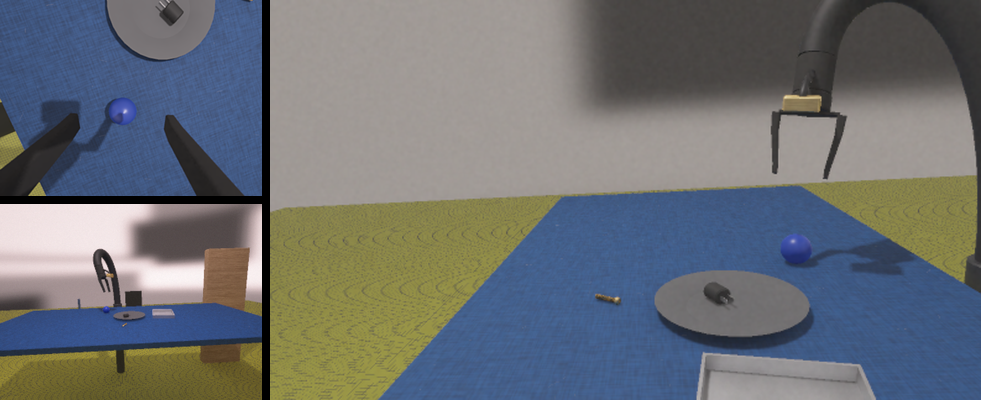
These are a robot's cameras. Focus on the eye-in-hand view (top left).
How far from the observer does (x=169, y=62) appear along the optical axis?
0.29 meters

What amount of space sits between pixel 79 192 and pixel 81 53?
1.044 feet

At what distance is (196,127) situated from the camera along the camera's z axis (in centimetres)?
30.7

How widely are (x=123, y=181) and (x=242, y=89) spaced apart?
36.6 centimetres

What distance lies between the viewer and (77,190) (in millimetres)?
294

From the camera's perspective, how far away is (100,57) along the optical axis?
27.7cm

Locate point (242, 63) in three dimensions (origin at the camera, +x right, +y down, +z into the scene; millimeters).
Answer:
(271, -84, 305)

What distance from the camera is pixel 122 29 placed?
26.2cm

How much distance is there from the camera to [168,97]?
29.6cm

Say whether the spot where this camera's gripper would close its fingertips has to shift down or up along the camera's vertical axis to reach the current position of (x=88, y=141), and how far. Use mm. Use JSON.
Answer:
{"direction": "down", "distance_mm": 78}

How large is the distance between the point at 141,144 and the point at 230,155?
23.0 centimetres

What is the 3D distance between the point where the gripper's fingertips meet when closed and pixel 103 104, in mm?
178

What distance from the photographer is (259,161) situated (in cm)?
32.9

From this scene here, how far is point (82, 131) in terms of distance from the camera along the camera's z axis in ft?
0.94

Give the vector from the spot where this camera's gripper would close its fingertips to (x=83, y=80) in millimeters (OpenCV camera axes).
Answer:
(-97, -60, 162)

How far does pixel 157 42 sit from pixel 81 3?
180 millimetres

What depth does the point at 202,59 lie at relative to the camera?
0.30m

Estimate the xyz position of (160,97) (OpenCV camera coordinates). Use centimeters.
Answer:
(6.7, -0.2, 29.4)

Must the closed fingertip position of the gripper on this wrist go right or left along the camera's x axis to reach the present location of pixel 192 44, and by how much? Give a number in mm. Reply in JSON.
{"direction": "right", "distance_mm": 143}

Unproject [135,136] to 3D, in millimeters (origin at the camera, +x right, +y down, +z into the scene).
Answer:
(11, 91, 296)

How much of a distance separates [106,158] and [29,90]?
0.743 feet

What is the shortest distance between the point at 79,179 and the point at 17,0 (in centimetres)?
40.5
